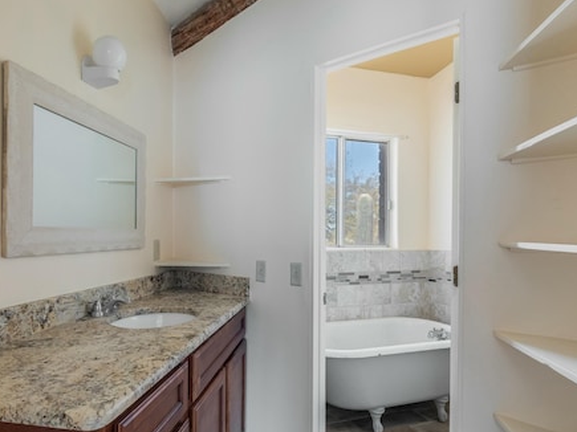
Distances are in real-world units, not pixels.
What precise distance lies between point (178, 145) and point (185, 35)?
68cm

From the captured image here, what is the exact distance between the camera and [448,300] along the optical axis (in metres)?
3.27

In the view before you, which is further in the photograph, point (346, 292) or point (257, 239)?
point (346, 292)

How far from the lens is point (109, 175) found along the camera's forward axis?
168 cm

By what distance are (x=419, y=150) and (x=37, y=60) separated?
3.10 metres

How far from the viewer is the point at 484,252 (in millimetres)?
1530

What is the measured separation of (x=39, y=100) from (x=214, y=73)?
1.20 metres

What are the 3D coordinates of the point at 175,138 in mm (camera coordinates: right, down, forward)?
(-731, -494, 2339)

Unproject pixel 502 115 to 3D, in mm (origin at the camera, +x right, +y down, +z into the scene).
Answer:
(783, -367, 1514)

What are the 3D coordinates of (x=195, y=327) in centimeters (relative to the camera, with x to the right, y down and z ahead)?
(-35, 42, 133)

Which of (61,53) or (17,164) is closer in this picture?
(17,164)

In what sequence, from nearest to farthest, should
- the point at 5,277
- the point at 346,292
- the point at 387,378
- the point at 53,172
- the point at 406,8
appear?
the point at 5,277, the point at 53,172, the point at 406,8, the point at 387,378, the point at 346,292

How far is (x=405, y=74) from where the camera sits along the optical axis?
3532 millimetres

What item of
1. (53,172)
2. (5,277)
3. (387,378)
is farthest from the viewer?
(387,378)

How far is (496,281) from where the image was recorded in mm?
1506

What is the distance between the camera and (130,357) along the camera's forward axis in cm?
99

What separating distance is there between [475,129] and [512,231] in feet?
1.37

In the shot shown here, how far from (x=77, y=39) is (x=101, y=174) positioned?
553mm

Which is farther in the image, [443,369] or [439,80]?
[439,80]

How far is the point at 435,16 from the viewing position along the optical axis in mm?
1693

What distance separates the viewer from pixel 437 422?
8.57 feet

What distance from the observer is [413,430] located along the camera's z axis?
2.49 meters

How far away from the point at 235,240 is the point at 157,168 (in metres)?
0.63
